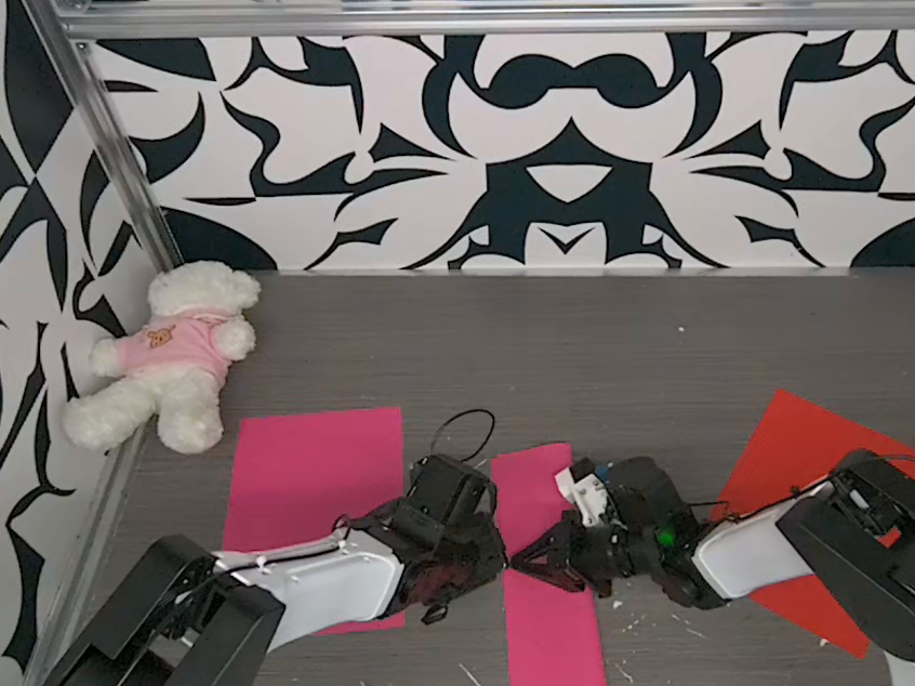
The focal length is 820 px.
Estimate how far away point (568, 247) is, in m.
1.243
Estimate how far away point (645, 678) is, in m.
0.862
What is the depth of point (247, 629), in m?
0.464
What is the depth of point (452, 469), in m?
0.749
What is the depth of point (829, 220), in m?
1.208
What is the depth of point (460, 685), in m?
0.859
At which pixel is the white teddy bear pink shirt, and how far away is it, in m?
(172, 372), 1.015 m
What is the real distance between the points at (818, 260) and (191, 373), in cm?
91.4
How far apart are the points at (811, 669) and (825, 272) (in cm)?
63.8
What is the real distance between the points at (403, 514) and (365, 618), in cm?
11.4
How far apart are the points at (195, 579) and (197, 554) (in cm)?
1.6
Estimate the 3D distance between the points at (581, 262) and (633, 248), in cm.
8.2
